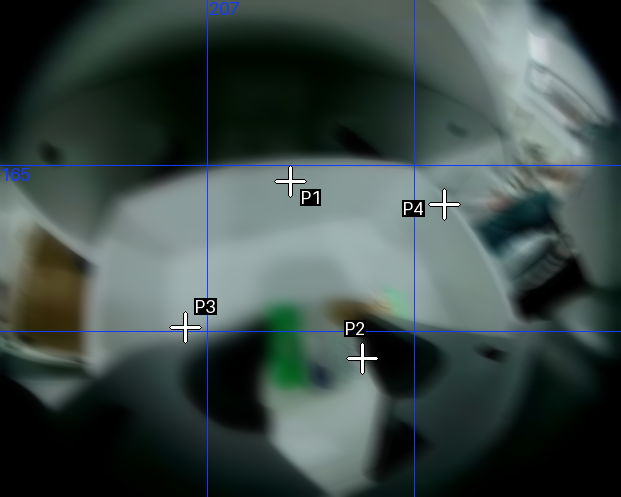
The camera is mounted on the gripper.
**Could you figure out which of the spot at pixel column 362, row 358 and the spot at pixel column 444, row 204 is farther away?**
The spot at pixel column 444, row 204.

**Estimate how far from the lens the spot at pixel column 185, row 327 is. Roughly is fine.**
3in.

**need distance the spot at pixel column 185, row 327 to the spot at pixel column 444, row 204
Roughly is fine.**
11in.

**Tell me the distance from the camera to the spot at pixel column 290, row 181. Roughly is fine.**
5in.

